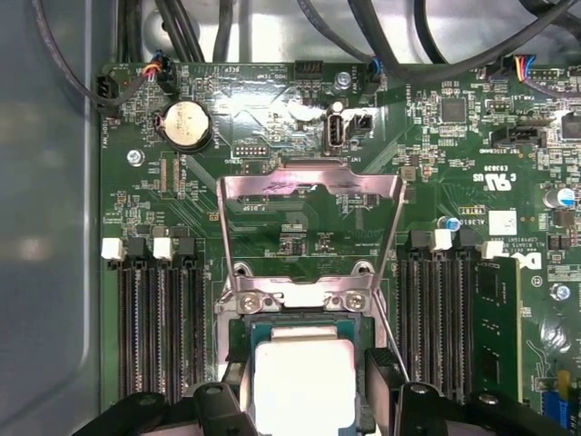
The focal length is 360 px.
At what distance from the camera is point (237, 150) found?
0.541 ft

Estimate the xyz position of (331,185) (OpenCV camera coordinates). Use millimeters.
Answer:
(19, -17, 166)

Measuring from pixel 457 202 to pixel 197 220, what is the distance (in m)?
0.122

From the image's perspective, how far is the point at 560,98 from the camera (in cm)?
16.9

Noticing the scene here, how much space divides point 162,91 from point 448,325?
16.9 cm

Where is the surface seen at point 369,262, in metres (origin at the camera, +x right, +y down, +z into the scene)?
(0.037, 0.018, 0.166)

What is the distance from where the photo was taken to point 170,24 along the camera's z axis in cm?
17.4

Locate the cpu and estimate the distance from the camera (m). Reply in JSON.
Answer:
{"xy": [305, 382], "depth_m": 0.148}

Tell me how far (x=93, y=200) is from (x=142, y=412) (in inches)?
4.07

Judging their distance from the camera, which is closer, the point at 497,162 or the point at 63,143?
the point at 63,143

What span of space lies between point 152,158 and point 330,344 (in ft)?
0.376

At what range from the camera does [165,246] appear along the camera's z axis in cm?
14.5

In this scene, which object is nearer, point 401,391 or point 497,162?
point 401,391

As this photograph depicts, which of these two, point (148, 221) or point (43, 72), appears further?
point (148, 221)

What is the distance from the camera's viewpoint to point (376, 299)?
160 millimetres

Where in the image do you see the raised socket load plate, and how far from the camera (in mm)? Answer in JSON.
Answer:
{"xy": [310, 180], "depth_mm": 165}

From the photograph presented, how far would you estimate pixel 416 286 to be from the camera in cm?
16.4

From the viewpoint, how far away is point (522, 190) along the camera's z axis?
169 millimetres

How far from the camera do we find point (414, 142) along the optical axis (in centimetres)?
16.8
